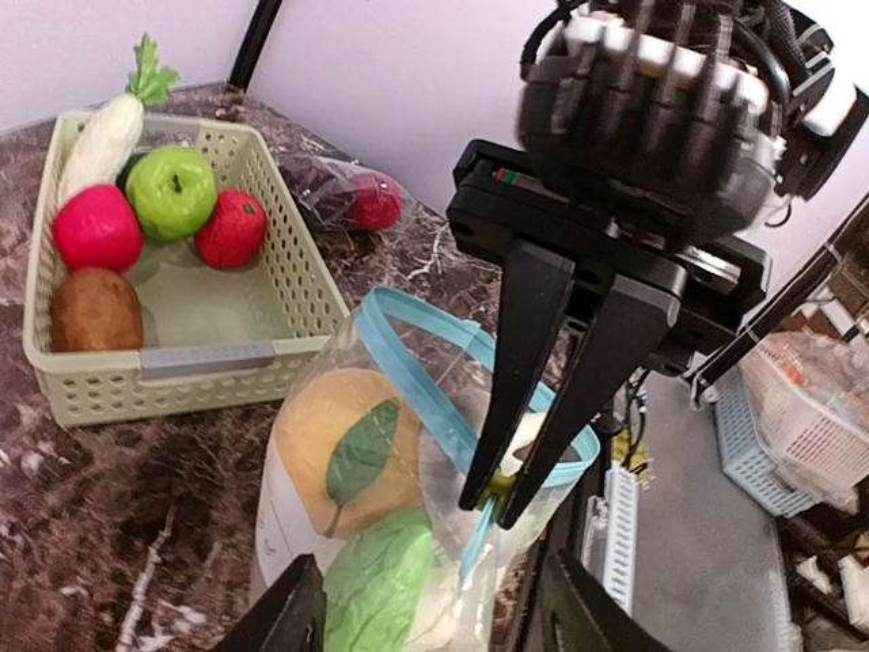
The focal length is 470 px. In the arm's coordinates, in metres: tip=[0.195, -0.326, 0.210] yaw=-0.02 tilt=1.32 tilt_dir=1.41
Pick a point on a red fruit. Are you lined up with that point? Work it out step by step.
Red fruit: at (98, 231)
Going straight down, the gripper lands at: (337, 626)
Gap right in the picture ≈ -0.196 m
Gap up in the picture ≈ 0.216 m
Picture right, in the arm's axes = (cos(yaw), sin(yaw)) = (cos(-0.02), sin(-0.02)) = (1.000, -0.020)
Picture up, in the arm's axes = (-sin(yaw), cos(yaw)) = (0.020, 1.000)
Move = gap right × picture right + gap up × picture up = -0.196 × (1.000, -0.020) + 0.216 × (0.020, 1.000) = (-0.192, 0.220) m
Goal = tip + move = (0.195, -0.326) + (-0.192, 0.220) = (0.003, -0.106) m
Distance to move = √((-0.192)² + 0.220²) = 0.292 m
Lined up (within 0.02 m)? 0.292 ≥ 0.02, so no
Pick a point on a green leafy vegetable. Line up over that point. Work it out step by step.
Green leafy vegetable: at (360, 455)
Going straight down, the gripper lands at: (337, 626)
Gap right in the picture ≈ -0.004 m
Gap up in the picture ≈ 0.058 m
Picture right, in the arm's axes = (cos(yaw), sin(yaw)) = (cos(-0.02), sin(-0.02)) = (1.000, -0.020)
Picture up, in the arm's axes = (-sin(yaw), cos(yaw)) = (0.020, 1.000)
Move = gap right × picture right + gap up × picture up = -0.004 × (1.000, -0.020) + 0.058 × (0.020, 1.000) = (-0.003, 0.058) m
Goal = tip + move = (0.195, -0.326) + (-0.003, 0.058) = (0.192, -0.268) m
Distance to move = √((-0.003)² + 0.058²) = 0.058 m
Already lined up (within 0.02 m)? 0.058 ≥ 0.02, so no
